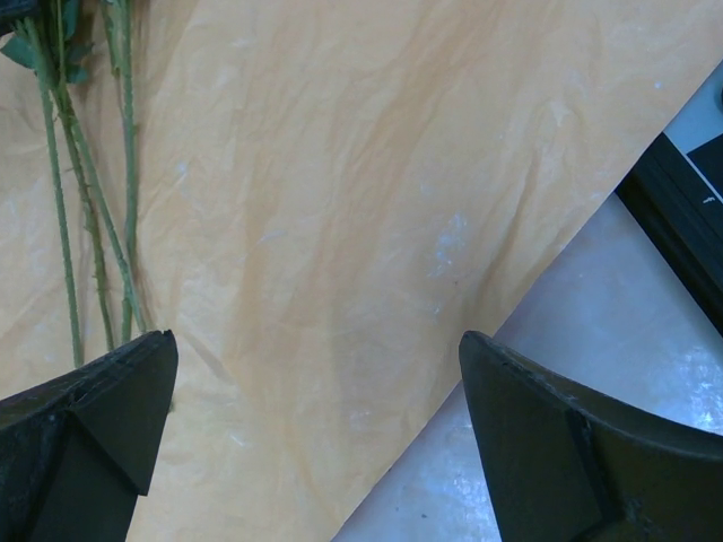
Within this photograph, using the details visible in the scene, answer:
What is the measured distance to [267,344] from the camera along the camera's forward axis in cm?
25.6

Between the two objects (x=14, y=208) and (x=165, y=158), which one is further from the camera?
(x=14, y=208)

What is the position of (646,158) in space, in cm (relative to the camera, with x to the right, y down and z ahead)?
(10.1, -4.0, 18.0)

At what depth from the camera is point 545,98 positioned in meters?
0.194

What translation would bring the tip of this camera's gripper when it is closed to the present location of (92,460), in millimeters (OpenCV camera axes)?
(-39, 16, -56)

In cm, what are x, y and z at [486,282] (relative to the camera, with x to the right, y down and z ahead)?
(4.9, 0.5, 19.8)

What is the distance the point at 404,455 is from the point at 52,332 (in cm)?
26.8

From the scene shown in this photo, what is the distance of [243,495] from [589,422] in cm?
22.3

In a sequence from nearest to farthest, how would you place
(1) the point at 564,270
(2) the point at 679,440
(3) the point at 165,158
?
(2) the point at 679,440, (1) the point at 564,270, (3) the point at 165,158

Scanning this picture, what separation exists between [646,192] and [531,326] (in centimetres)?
7.1

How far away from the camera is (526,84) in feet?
0.650

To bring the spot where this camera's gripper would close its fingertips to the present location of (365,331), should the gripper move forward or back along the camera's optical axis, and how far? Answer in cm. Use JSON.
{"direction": "forward", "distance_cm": 7.3}

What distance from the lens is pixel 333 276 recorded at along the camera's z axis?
0.780 ft

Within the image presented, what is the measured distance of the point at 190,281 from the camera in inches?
11.54

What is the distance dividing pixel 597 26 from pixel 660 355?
0.129 m

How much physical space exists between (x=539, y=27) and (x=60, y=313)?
1.123ft

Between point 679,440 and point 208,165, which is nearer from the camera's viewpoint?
point 679,440

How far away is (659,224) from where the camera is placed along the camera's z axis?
18.7cm

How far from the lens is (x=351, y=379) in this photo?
22.2 centimetres

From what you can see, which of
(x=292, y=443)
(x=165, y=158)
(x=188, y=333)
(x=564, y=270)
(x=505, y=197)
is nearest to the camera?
(x=505, y=197)

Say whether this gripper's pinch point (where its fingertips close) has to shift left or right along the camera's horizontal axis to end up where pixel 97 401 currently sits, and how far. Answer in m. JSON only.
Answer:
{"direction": "left", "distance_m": 0.038}

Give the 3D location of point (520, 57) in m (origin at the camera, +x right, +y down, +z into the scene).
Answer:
(0.064, -0.086, 0.202)

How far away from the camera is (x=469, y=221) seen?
7.98 inches

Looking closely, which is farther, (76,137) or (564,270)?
(76,137)

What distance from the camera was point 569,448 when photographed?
8.5 cm

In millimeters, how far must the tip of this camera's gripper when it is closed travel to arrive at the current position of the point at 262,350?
119

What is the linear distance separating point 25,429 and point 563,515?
0.300 feet
